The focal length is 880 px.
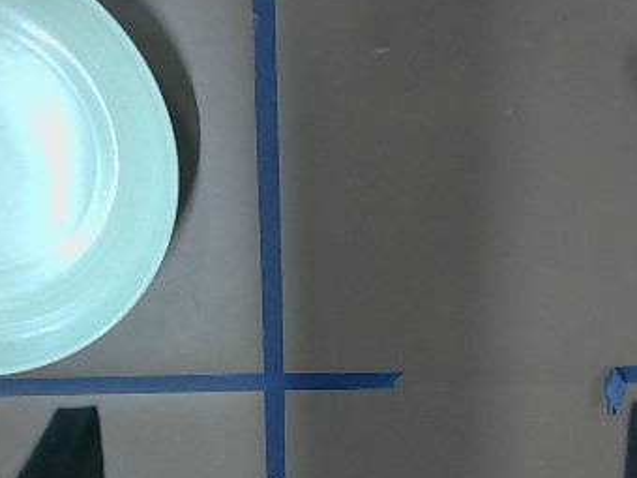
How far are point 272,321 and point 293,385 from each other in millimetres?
37

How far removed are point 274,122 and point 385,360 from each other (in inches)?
5.20

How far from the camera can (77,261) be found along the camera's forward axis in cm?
40.0

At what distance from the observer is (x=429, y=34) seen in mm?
375

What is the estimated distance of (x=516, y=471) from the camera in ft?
1.51

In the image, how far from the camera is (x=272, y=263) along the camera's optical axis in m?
0.41

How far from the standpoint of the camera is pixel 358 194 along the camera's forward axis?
401 millimetres

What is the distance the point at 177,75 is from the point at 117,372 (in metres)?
0.15

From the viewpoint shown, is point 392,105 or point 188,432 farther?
point 188,432

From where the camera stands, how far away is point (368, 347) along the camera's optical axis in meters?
0.43

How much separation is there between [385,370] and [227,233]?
10.5 cm

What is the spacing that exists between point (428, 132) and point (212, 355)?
0.15m

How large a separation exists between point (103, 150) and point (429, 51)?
0.488ft

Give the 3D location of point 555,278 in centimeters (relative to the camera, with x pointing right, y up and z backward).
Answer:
(11.3, -1.9, -42.0)

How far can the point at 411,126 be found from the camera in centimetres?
39.0

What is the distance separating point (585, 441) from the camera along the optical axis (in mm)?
456

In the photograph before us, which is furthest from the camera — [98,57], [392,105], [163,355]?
[163,355]

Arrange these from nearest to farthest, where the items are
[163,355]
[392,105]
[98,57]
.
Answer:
[98,57], [392,105], [163,355]

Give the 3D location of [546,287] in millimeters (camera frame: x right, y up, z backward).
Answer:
(108, -23, -422)

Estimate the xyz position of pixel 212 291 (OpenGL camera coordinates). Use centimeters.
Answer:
(-5.1, -2.5, -41.8)

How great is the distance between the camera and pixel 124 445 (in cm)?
45.0

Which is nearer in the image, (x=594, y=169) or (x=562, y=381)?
(x=594, y=169)

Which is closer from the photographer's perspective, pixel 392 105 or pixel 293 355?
pixel 392 105
